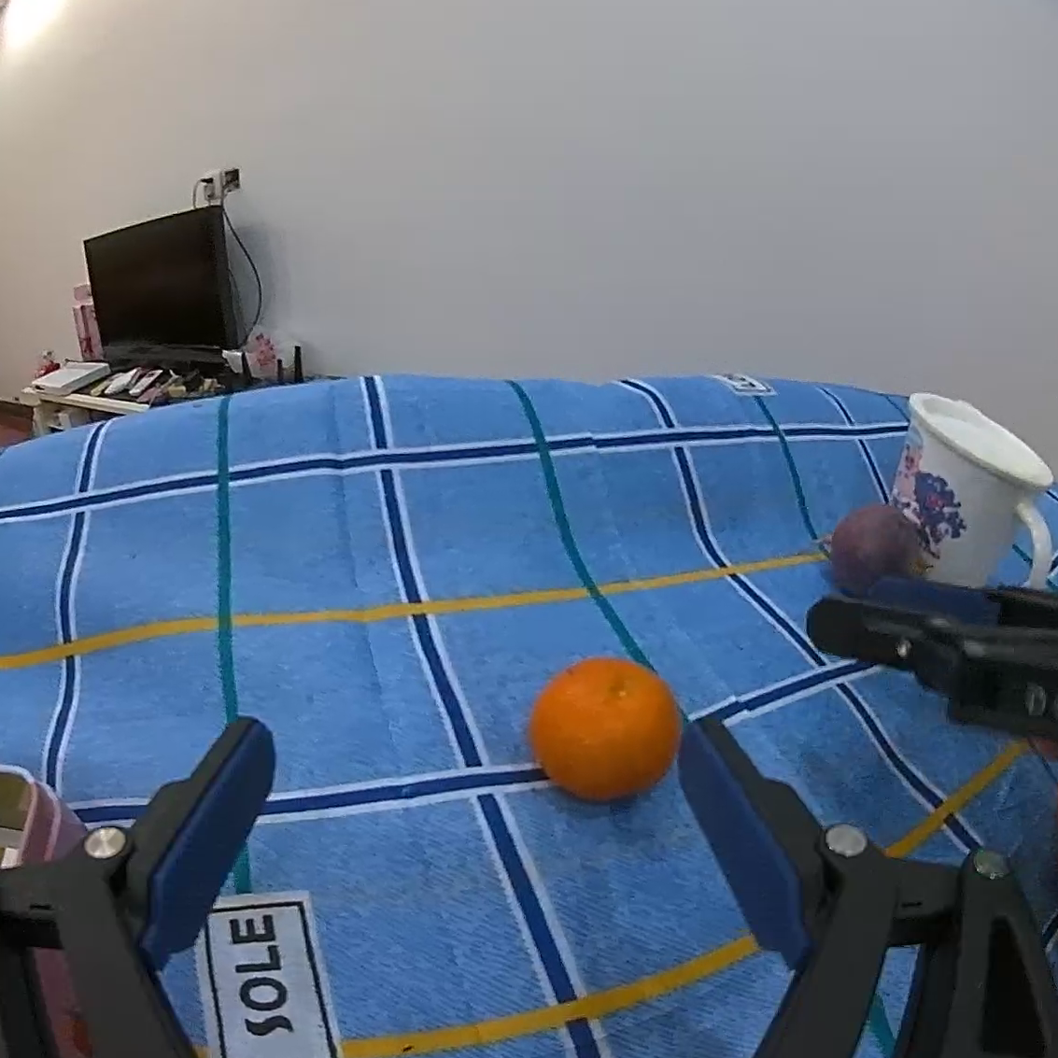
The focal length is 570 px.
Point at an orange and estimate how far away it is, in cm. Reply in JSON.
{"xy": [606, 721], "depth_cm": 15.6}
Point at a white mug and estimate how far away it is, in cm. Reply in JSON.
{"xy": [953, 510], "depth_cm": 21.0}
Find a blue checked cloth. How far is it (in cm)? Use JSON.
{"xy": [154, 607], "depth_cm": 20.9}
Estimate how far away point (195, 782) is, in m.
0.086
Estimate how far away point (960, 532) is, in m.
0.210
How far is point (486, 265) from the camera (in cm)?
115.7
